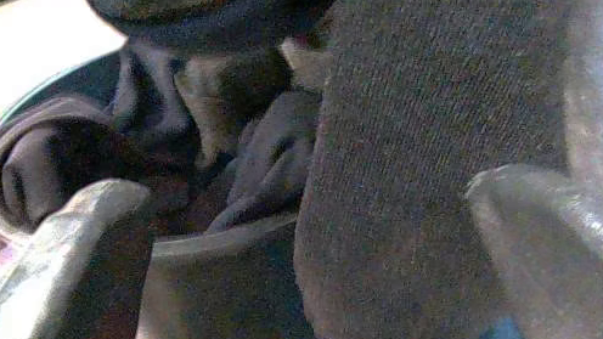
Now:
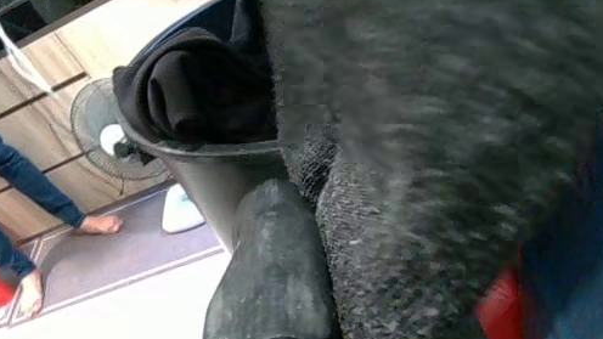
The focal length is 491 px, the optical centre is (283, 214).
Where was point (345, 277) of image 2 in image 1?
moved
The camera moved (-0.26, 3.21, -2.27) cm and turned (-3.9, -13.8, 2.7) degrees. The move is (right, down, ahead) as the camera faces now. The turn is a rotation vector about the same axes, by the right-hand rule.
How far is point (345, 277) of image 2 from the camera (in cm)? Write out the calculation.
Same point in image 1: it moved, so can't triangulate
Estimated depth ≈ 6.1 cm
